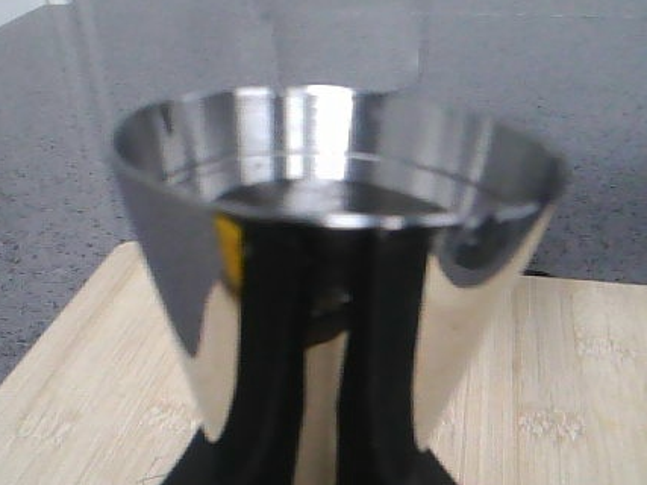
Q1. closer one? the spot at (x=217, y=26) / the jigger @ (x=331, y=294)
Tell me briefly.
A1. The jigger @ (x=331, y=294) is nearer the lens.

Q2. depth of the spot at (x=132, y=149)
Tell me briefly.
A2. Looks like 8.8 cm.

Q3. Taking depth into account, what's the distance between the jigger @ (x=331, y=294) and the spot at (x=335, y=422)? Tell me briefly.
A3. approx 1.7 cm

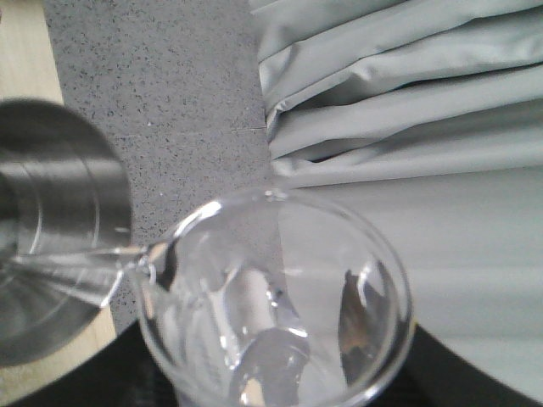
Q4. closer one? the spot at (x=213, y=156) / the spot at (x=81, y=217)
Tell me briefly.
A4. The spot at (x=81, y=217) is nearer the lens.

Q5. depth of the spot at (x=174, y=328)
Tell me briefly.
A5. Looks like 9.1 cm.

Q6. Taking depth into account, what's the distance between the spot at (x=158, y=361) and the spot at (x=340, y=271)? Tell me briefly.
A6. approx 5.3 cm

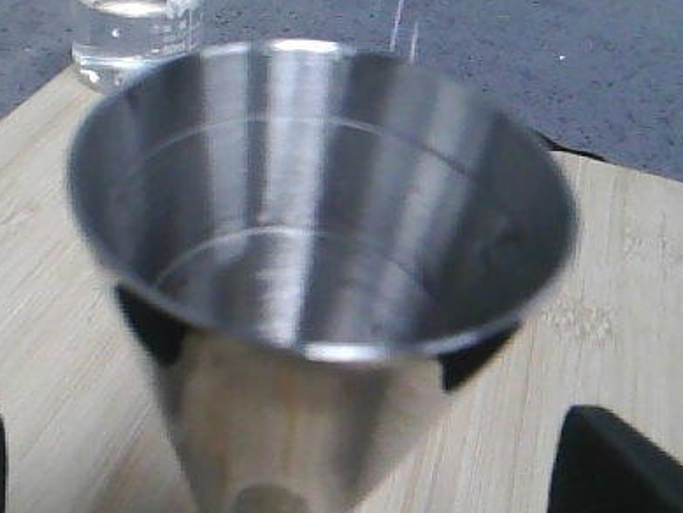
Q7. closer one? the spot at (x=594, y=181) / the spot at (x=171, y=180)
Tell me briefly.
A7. The spot at (x=171, y=180) is nearer the lens.

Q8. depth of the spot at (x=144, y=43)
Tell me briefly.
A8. Looks like 27.9 cm.

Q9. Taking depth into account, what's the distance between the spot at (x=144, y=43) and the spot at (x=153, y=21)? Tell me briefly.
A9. approx 0.8 cm

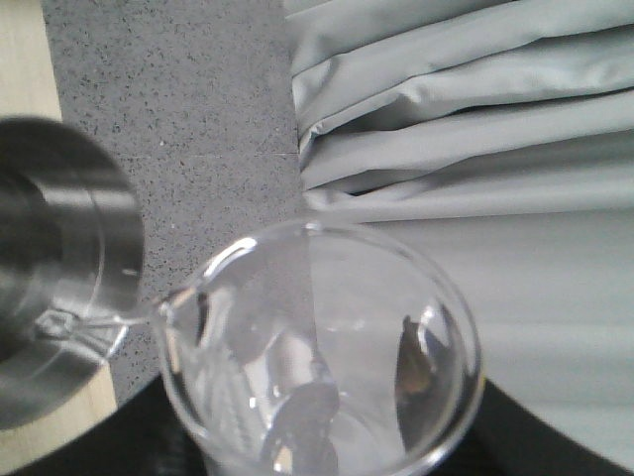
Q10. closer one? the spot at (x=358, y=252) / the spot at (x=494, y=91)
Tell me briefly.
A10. The spot at (x=358, y=252) is nearer the lens.

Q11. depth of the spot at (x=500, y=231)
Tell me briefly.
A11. Looks like 53.6 cm.

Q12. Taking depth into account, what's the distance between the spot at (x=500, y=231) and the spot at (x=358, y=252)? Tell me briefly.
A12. approx 42.2 cm

